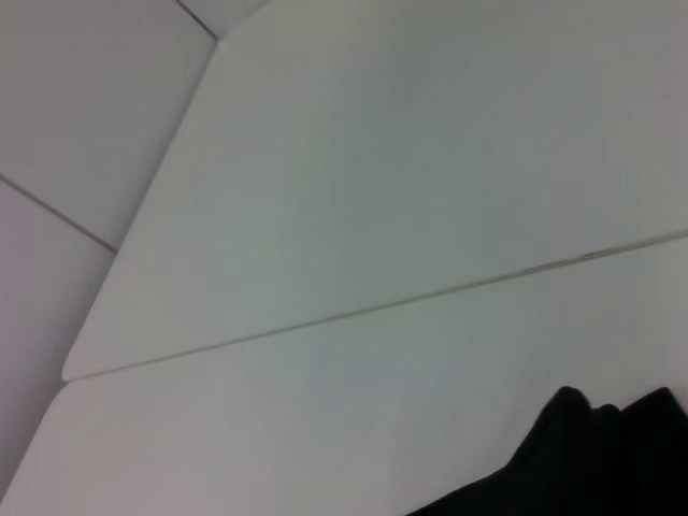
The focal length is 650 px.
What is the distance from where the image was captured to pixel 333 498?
35.8 centimetres

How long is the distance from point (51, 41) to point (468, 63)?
55.6cm

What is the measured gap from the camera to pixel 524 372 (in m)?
0.322

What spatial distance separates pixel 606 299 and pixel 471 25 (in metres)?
0.312

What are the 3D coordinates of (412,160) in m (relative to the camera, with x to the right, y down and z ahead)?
(0.047, -0.074, 0.489)

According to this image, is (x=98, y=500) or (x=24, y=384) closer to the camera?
(x=98, y=500)

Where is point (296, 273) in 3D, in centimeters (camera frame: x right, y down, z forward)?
(-4.2, 1.1, 51.0)

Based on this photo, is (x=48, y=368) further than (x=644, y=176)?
Yes

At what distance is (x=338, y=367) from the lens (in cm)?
41.6

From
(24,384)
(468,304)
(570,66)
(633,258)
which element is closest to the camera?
(633,258)

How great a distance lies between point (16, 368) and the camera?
0.715 metres

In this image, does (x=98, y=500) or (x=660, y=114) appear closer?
(x=660, y=114)

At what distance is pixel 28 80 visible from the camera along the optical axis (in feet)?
2.546

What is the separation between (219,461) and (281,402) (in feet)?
0.195

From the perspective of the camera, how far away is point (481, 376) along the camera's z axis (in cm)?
33.7

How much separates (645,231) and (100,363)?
1.742ft

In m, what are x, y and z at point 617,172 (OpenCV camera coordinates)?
(0.144, -0.047, 0.353)

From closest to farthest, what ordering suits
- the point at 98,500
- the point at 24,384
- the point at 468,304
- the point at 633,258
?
the point at 633,258 < the point at 468,304 < the point at 98,500 < the point at 24,384

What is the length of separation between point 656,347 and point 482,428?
0.291 feet

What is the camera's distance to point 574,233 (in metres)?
0.349

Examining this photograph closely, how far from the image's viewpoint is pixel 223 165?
29.04 inches

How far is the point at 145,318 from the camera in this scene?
25.42 inches
